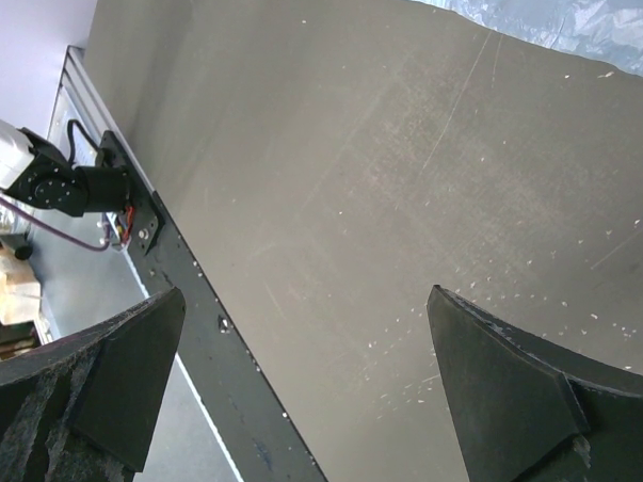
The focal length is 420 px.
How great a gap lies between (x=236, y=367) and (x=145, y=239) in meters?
0.222

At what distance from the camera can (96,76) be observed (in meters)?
0.637

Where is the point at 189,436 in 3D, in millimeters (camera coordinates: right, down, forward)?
(-169, 250, 526)

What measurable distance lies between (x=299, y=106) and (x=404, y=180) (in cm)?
12.7

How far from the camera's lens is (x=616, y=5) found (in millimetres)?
220

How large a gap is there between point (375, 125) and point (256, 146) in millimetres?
138

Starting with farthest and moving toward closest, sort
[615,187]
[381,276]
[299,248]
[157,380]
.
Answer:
[299,248] > [381,276] > [615,187] > [157,380]

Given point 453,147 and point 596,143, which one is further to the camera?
point 453,147

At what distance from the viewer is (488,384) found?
101 mm

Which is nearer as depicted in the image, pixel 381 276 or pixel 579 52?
pixel 579 52

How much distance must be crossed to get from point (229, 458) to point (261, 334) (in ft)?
0.549

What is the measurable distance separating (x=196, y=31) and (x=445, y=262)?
37.4 centimetres

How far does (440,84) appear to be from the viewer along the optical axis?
11.25 inches

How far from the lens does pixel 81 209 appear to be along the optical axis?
52.5 centimetres

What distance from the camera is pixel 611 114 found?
22.6 centimetres

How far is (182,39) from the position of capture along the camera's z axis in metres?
0.478

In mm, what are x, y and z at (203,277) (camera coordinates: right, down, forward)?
(-139, 43, 487)

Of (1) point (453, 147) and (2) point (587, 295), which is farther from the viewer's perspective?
(1) point (453, 147)

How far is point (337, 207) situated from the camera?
0.352 metres

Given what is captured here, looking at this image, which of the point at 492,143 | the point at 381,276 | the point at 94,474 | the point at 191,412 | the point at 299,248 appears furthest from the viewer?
the point at 191,412

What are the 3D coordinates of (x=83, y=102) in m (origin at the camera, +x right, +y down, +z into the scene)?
(-0.389, -0.226, 0.672)

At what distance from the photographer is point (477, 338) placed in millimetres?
109

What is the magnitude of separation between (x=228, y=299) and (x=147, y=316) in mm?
350
